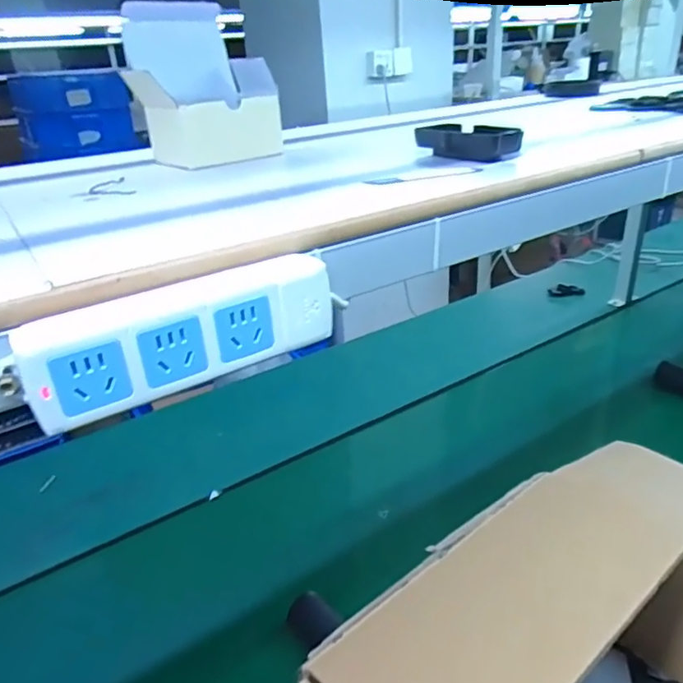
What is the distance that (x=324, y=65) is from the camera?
210.1 cm

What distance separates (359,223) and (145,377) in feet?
0.579

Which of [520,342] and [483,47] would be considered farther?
[483,47]

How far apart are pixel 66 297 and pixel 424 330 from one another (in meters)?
1.746

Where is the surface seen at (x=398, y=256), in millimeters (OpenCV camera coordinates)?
(42, -63, 412)

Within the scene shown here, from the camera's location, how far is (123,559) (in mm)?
1071

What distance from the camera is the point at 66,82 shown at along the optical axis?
7.998ft

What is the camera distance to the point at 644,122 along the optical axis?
71.1 cm

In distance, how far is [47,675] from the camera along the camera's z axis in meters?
1.002

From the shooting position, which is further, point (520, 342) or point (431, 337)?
point (431, 337)

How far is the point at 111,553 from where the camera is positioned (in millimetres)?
1054

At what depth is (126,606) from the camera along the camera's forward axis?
3.550 ft

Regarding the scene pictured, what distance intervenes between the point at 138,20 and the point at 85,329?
0.506 m

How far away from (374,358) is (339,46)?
3.929 feet

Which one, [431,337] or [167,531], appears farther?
[431,337]

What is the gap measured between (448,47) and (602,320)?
137.9 centimetres

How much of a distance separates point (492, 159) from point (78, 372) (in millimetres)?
406

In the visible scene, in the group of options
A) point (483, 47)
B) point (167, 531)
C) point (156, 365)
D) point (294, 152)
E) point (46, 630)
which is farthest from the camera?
point (483, 47)

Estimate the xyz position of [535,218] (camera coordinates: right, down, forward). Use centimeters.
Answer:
(17.3, -11.0, 49.9)

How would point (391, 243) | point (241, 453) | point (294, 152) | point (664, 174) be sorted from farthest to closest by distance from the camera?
point (241, 453)
point (294, 152)
point (664, 174)
point (391, 243)

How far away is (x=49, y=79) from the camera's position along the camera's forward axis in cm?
232.8

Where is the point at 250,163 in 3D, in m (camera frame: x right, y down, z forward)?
(-0.103, -0.202, 0.633)

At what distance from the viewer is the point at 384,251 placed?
40.3 cm
